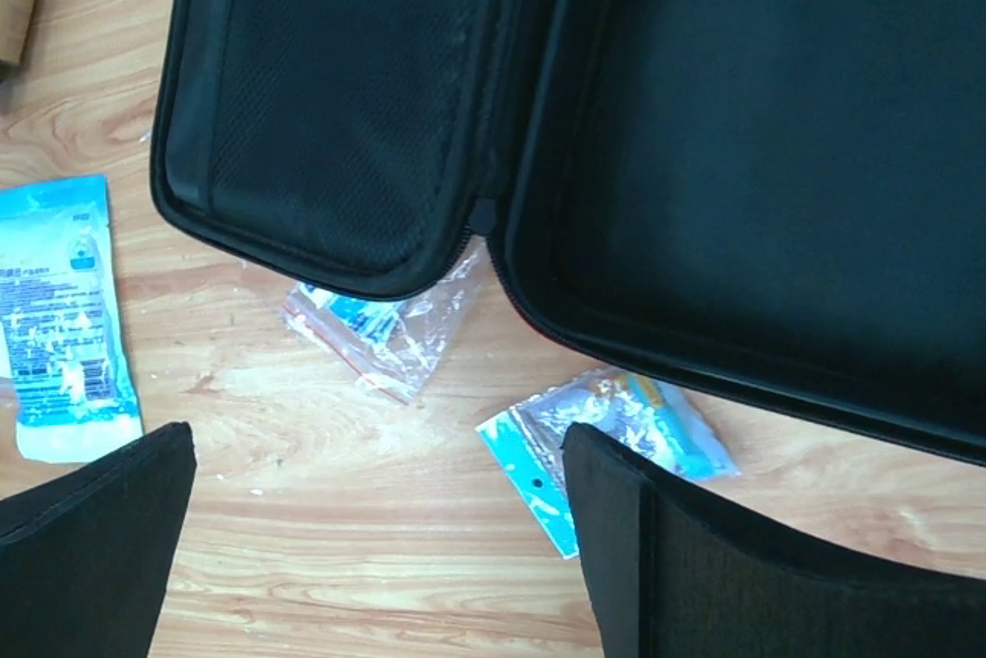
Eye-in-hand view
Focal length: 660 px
**remaining TCP advance to the kit located at (745, 167) in cm?**
15.4

**remaining TCP advance to the pale blue packet located at (43, 218) in cm?**
23.6

**Should the TCP slide left or right to align with the kit located at (745, 167)?**
right

**left/right distance from the fingertips to the pale blue packet located at (43, 218)
(in cm)**
left by 21.5

